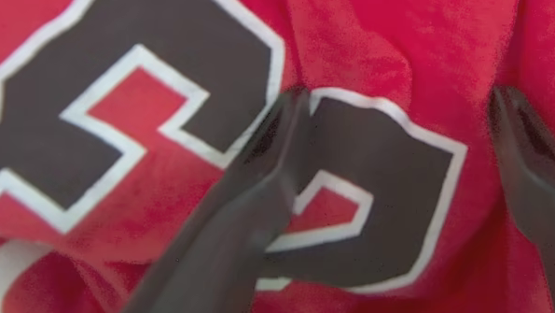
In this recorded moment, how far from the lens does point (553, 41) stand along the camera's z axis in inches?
3.37

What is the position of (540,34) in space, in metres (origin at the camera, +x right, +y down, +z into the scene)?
(0.056, -0.026, 0.087)

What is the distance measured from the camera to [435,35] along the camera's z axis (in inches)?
3.58

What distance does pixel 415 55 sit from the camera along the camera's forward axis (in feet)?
0.309

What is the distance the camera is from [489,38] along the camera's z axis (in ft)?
0.288

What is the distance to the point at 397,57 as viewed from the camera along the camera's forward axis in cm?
9.5

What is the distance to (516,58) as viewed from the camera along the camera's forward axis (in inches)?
3.63

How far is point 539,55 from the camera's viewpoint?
0.289 ft

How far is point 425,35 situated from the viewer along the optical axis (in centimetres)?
9.2

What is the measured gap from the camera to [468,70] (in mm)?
91

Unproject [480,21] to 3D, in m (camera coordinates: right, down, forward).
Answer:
(0.042, -0.028, 0.087)
